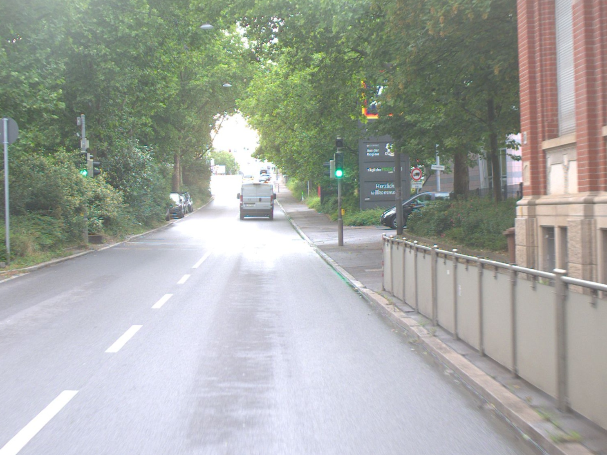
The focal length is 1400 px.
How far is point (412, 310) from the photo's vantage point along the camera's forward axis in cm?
1853

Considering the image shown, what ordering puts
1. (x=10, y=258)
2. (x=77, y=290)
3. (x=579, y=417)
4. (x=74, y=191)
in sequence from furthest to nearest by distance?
(x=74, y=191) → (x=10, y=258) → (x=77, y=290) → (x=579, y=417)

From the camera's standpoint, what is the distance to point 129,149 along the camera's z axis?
5927 centimetres

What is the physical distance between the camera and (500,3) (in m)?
25.5

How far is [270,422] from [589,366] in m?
2.33

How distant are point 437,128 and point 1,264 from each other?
56.6 ft

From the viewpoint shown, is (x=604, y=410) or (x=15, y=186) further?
(x=15, y=186)

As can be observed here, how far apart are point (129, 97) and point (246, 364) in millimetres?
40998

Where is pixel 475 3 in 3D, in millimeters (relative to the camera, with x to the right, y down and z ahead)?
(3162, -4090, 25756)

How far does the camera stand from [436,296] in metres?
17.3

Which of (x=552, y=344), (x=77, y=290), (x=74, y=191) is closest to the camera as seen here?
(x=552, y=344)

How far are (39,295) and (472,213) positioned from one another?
21.5 meters

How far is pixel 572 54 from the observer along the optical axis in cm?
2121

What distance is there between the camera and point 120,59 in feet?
162

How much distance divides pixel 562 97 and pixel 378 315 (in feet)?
16.1

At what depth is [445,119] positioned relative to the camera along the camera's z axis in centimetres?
4285

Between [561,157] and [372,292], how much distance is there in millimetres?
4355

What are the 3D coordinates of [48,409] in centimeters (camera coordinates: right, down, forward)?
(-186, 131, 1015)

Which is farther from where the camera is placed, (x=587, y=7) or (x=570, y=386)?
(x=587, y=7)

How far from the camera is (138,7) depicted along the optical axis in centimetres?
5128

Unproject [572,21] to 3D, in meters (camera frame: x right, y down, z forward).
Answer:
(4.05, -3.09, 21.17)

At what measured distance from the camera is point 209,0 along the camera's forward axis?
2093 inches

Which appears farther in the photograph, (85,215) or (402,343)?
(85,215)
